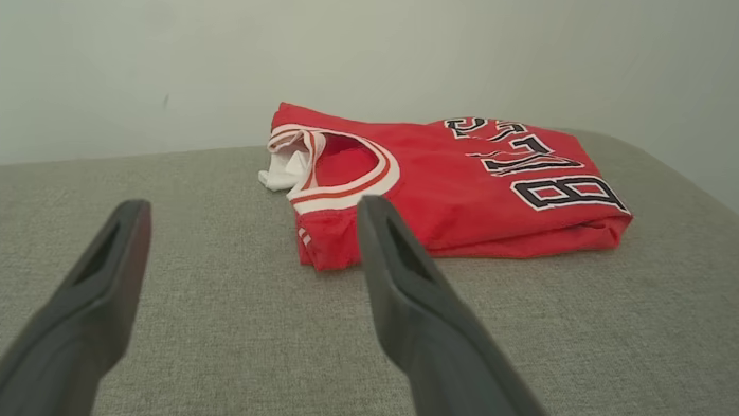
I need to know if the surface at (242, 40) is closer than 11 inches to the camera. No
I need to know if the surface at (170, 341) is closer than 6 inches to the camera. No
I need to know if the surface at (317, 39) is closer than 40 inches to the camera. Yes
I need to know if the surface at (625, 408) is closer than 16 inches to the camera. Yes
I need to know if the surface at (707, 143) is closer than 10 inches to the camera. No
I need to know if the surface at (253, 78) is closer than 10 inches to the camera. No
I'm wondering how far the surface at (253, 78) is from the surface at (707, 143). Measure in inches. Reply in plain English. The vector from the surface at (707, 143) to the surface at (253, 78) has a length of 21.6 inches.
